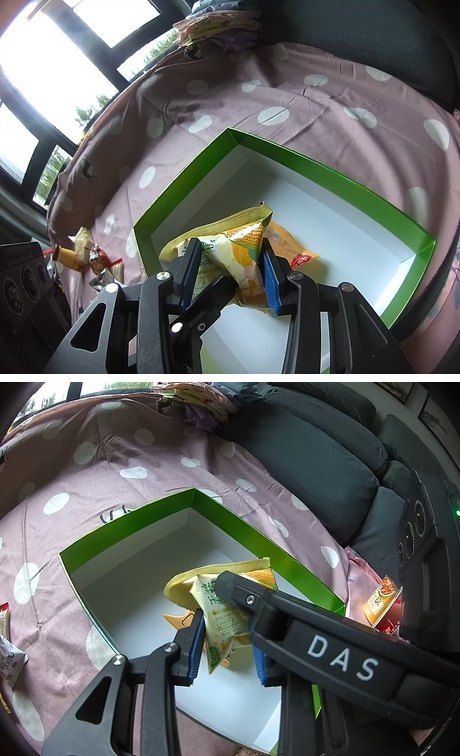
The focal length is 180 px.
At what distance from the camera does the bag at column 243, row 250 appear? Round it.
4 inches
Which is the closer of the two, the spot at pixel column 181, row 199 or the orange packet at column 292, row 247?
the orange packet at column 292, row 247
Camera-wise, the spot at pixel column 235, row 51 or the box at column 316, row 169, which is closer?
the box at column 316, row 169
